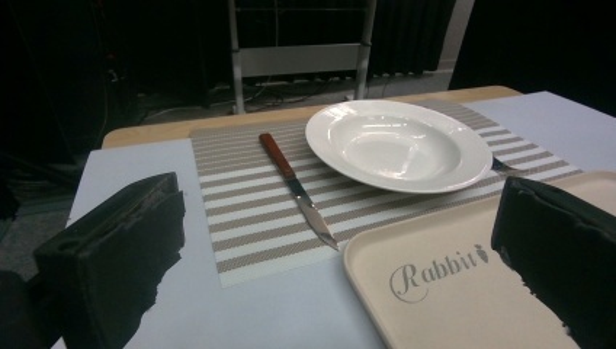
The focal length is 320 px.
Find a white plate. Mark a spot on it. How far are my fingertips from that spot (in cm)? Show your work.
Where the fingertips would meet: at (335, 195), depth ≈ 11.4 cm
White plate: at (394, 144), depth ≈ 41.5 cm
Ahead = object depth - fingertip depth = 41.5 - 11.4 = 30.1 cm
Right of the fingertips ≈ 10.4 cm
Down from the fingertips ≈ -4.7 cm
Distance = √(ahead² + right² + down²) = √(30.1² + 10.4² + (-4.7)²) = 32.2 cm
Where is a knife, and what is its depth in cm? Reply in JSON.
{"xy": [315, 220], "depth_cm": 30.2}
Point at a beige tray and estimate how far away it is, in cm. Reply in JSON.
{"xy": [445, 300], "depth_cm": 23.7}
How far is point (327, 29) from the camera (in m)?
2.102
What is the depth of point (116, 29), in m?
1.662
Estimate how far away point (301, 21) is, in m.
2.023
